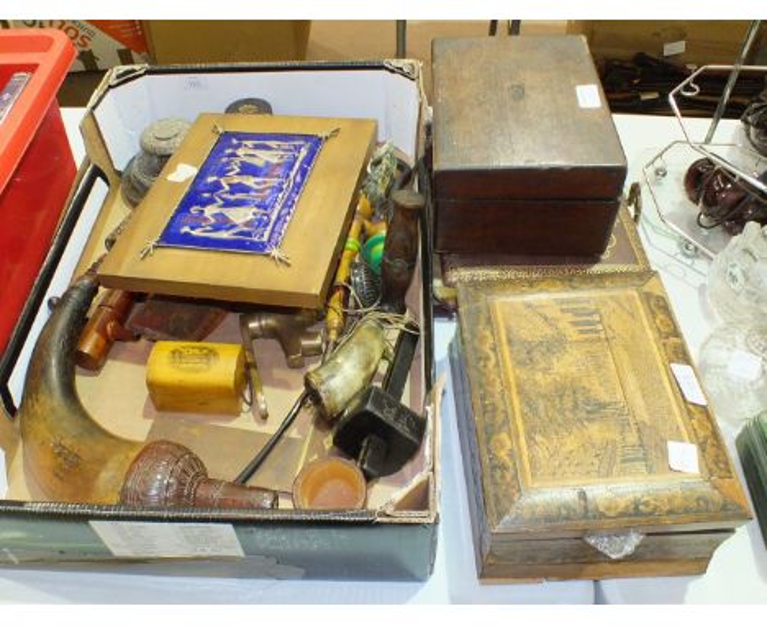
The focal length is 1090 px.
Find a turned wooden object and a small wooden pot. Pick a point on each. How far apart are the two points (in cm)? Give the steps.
Turned wooden object: at (104, 330), depth ≈ 105.8 cm
Small wooden pot: at (330, 485), depth ≈ 93.2 cm
Gap across the image ≈ 26.2 cm
Depth gap = 105.8 - 93.2 = 12.6 cm
Distance = sqrt(gap across the image^2 + depth gap^2) = sqrt(26.2^2 + 12.6^2) = 29.1 cm
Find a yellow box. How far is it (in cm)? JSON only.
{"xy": [195, 377], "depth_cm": 99.2}
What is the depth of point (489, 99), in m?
1.07
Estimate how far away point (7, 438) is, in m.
1.00
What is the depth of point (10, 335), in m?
1.05
